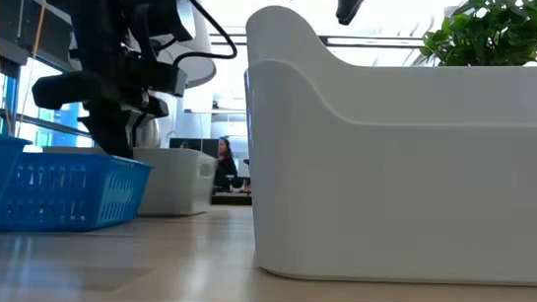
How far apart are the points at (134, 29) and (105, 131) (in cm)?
12.7
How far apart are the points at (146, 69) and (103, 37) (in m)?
0.056
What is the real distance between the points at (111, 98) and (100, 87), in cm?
1.8
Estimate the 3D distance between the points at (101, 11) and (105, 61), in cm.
5.6
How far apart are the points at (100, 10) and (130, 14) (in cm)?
3.5
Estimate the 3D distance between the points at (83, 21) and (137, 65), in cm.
7.2
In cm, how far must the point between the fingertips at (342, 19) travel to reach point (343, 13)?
2.1
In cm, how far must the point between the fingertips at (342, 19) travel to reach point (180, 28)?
19.4
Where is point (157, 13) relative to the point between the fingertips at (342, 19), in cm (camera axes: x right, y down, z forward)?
-20.3, -2.5, 4.2
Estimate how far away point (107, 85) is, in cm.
31.5
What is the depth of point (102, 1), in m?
0.362
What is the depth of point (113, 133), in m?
0.379
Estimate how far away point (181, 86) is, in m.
0.405
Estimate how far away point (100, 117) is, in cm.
36.5
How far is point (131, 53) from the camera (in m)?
0.391
